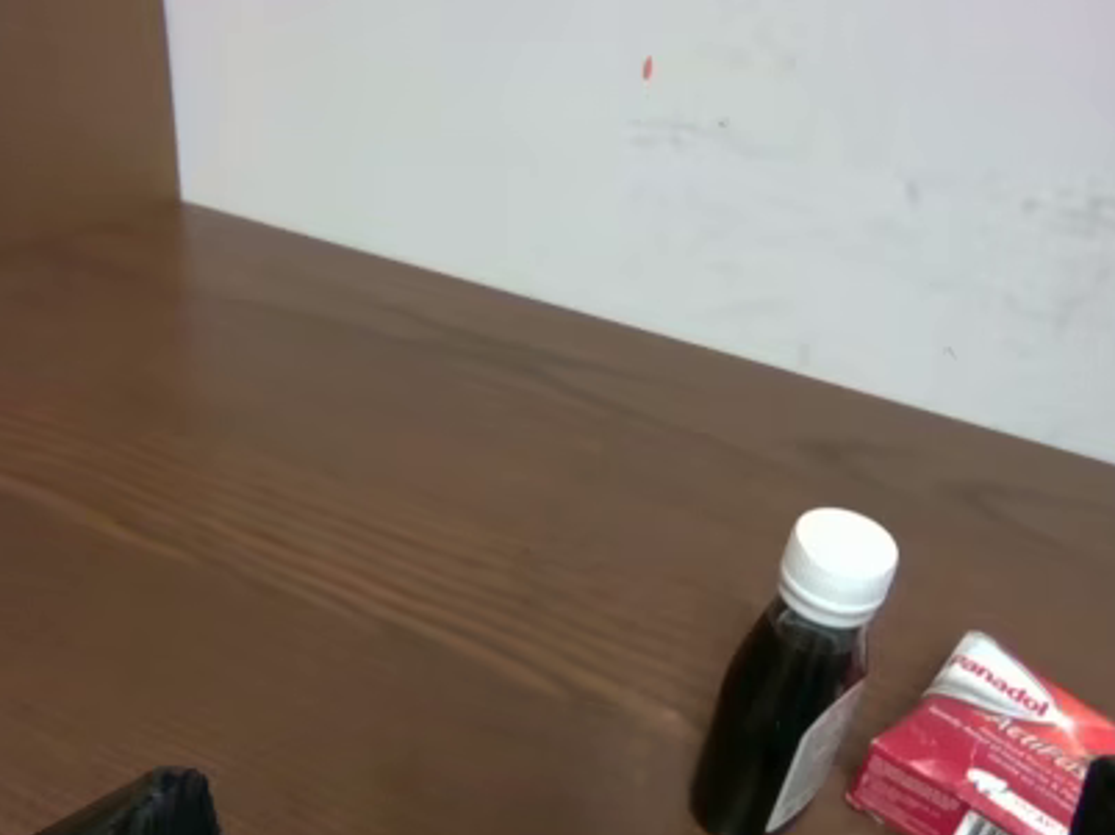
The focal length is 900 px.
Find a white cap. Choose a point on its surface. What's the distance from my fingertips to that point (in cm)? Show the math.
Where the fingertips would meet: pixel (613, 809), depth ≈ 9.5 cm
White cap: pixel (836, 570), depth ≈ 23.9 cm
Ahead = object depth − fingertip depth = 23.9 − 9.5 = 14.4 cm
Right of the fingertips ≈ 5.7 cm
Down from the fingertips ≈ -1.3 cm
Total distance = √(ahead² + right² + down²) = √(14.4² + 5.7² + (-1.3)²) = 15.5 cm
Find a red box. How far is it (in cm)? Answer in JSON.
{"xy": [972, 775], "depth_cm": 28.6}
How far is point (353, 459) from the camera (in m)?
0.44
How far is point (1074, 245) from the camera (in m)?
0.53
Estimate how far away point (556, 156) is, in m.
0.59
